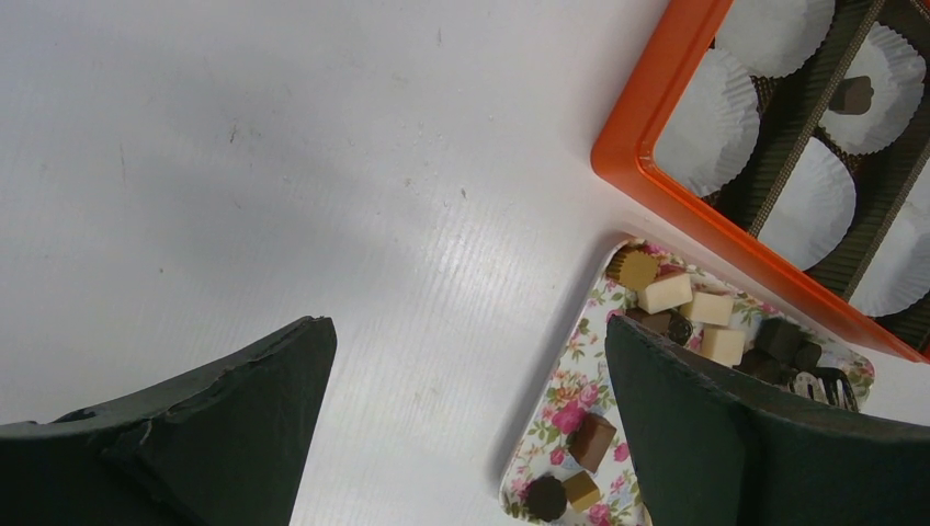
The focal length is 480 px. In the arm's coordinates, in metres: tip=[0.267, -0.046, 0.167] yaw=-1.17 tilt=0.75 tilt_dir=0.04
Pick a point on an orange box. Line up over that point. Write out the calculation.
Orange box: at (631, 112)
Going straight down, the gripper lands at: (393, 253)
Error right in the picture ≈ 0.144 m
Error up in the picture ≈ 0.086 m
Picture right, in the arm's axes = (cos(yaw), sin(yaw)) = (cos(-1.17), sin(-1.17)) = (0.390, -0.921)
Picture up, in the arm's axes = (-sin(yaw), cos(yaw)) = (0.921, 0.390)
Move = error right × picture right + error up × picture up = 0.144 × (0.390, -0.921) + 0.086 × (0.921, 0.390) = (0.135, -0.099) m
Target = tip + move = (0.267, -0.046) + (0.135, -0.099) = (0.402, -0.145) m
Distance to move = √(0.135² + (-0.099)²) = 0.167 m
Lined up already (within 0.02 m)? 0.167 ≥ 0.02, so no
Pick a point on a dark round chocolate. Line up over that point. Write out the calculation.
Dark round chocolate: at (547, 501)
Going straight down, the gripper lands at: (393, 253)
Error right in the picture ≈ 0.099 m
Error up in the picture ≈ -0.178 m
Picture right, in the arm's axes = (cos(yaw), sin(yaw)) = (cos(-1.17), sin(-1.17)) = (0.390, -0.921)
Picture up, in the arm's axes = (-sin(yaw), cos(yaw)) = (0.921, 0.390)
Move = error right × picture right + error up × picture up = 0.099 × (0.390, -0.921) + (-0.178) × (0.921, 0.390) = (-0.125, -0.161) m
Target = tip + move = (0.267, -0.046) + (-0.125, -0.161) = (0.142, -0.207) m
Distance to move = √((-0.125)² + (-0.161)²) = 0.204 m
Lined up already (within 0.02 m)? 0.204 ≥ 0.02, so no
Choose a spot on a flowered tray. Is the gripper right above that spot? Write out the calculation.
Flowered tray: at (579, 393)
Going straight down, the gripper lands at: (393, 253)
Error right in the picture ≈ 0.129 m
Error up in the picture ≈ -0.107 m
Picture right, in the arm's axes = (cos(yaw), sin(yaw)) = (cos(-1.17), sin(-1.17)) = (0.390, -0.921)
Picture up, in the arm's axes = (-sin(yaw), cos(yaw)) = (0.921, 0.390)
Move = error right × picture right + error up × picture up = 0.129 × (0.390, -0.921) + (-0.107) × (0.921, 0.390) = (-0.048, -0.161) m
Target = tip + move = (0.267, -0.046) + (-0.048, -0.161) = (0.219, -0.207) m
Distance to move = √((-0.048)² + (-0.161)²) = 0.168 m
Lined up (within 0.02 m)? 0.168 ≥ 0.02, so no
